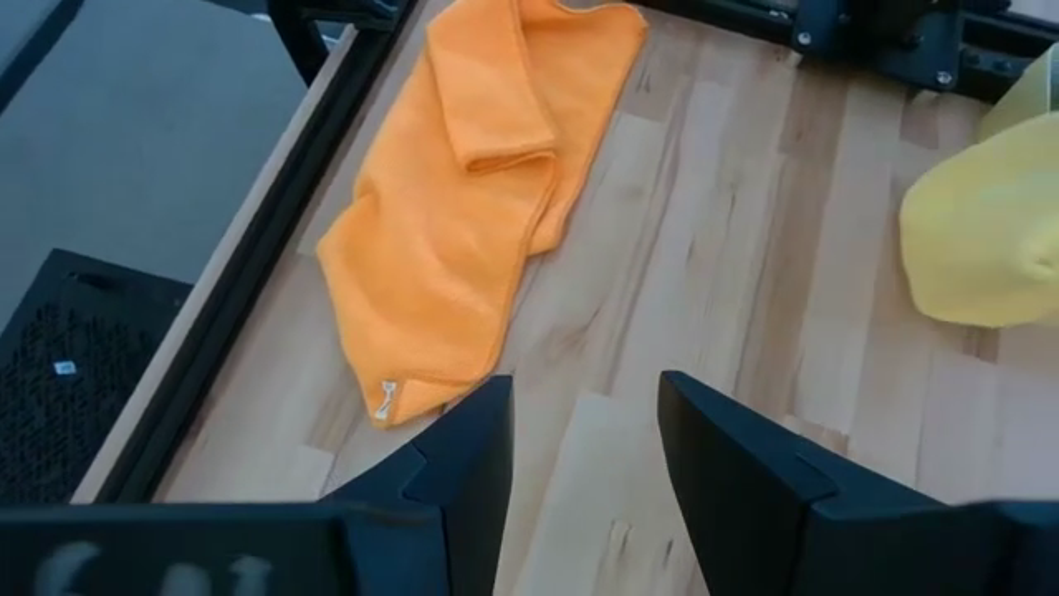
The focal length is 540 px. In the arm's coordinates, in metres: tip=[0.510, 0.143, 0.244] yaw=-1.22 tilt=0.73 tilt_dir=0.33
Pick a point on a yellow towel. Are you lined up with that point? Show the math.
Yellow towel: pixel (487, 141)
Going straight down, the gripper lands at: (546, 478)
Gap right in the picture ≈ -0.042 m
Gap up in the picture ≈ 0.224 m
Picture right, in the arm's axes = (cos(yaw), sin(yaw)) = (cos(-1.22), sin(-1.22)) = (0.344, -0.939)
Picture up, in the arm's axes = (-sin(yaw), cos(yaw)) = (0.939, 0.344)
Move = gap right × picture right + gap up × picture up = -0.042 × (0.344, -0.939) + 0.224 × (0.939, 0.344) = (0.196, 0.116) m
New position = tip + move = (0.510, 0.143) + (0.196, 0.116) = (0.706, 0.259) m
Distance to move = √(0.196² + 0.116²) = 0.228 m
Lined up (within 0.02 m)? 0.228 ≥ 0.02, so no
